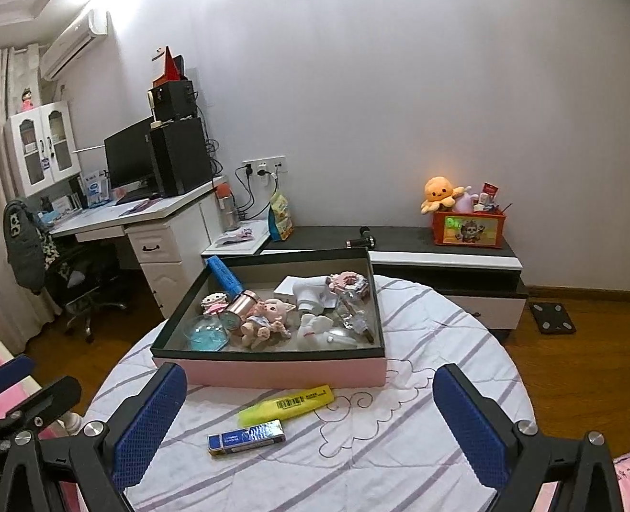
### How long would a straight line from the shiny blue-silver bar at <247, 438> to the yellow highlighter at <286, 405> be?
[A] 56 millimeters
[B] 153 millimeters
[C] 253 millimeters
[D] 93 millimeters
A

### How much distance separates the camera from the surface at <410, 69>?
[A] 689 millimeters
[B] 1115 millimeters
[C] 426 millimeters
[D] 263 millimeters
B

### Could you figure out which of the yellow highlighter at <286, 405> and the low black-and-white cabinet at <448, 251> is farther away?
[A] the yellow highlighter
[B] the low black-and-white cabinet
B

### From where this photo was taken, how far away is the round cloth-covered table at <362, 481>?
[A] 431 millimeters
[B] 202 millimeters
B

